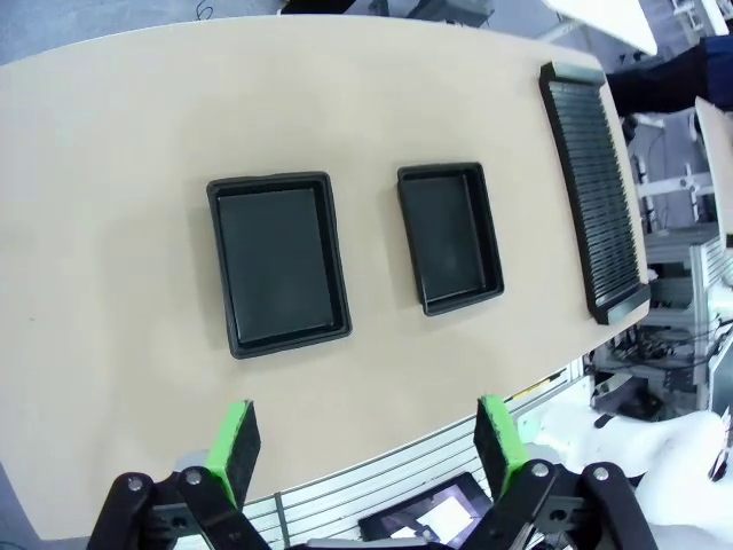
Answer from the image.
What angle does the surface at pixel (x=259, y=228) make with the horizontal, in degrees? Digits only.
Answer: 0
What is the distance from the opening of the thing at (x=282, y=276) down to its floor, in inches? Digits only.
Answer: 1
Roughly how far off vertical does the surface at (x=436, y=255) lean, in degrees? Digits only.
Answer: 90
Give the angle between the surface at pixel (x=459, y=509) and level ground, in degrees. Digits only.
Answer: 57
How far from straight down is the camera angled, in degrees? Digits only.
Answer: 24
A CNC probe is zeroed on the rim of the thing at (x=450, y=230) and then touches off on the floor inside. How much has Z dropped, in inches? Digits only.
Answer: 1
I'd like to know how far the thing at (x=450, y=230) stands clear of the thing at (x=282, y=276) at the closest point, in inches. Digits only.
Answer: 3
